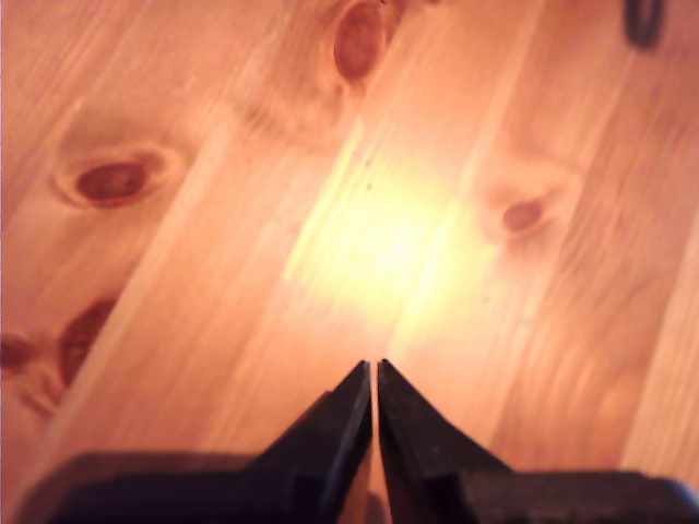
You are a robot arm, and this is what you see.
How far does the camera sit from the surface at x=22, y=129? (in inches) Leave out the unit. 7.1
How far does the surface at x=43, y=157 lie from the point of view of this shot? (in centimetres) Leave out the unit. 17.8
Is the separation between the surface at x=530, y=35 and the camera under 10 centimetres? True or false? False
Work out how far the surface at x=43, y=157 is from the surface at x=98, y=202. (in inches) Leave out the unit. 1.0
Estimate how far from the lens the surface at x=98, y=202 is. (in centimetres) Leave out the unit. 17.8
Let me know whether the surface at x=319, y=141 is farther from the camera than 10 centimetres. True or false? True
